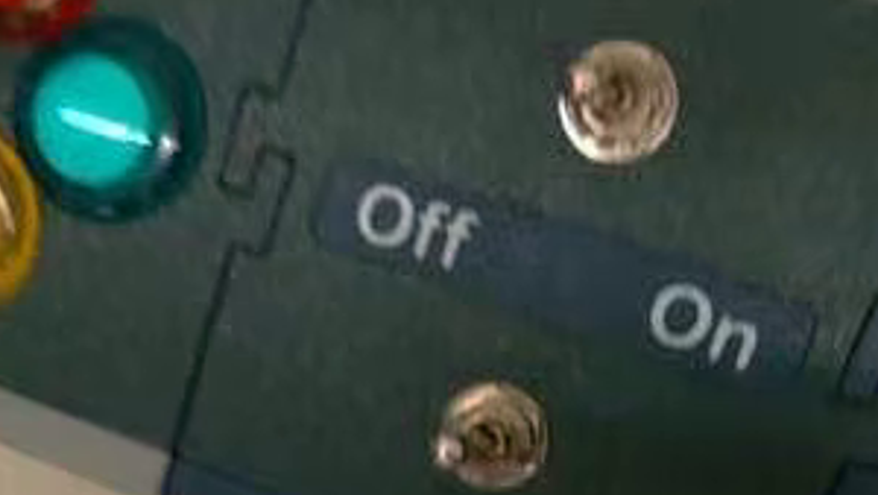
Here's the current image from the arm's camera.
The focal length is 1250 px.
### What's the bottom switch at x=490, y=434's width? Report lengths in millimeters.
17 millimeters

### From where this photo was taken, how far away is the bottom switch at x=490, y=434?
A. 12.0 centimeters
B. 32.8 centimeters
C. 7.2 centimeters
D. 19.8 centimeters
D.

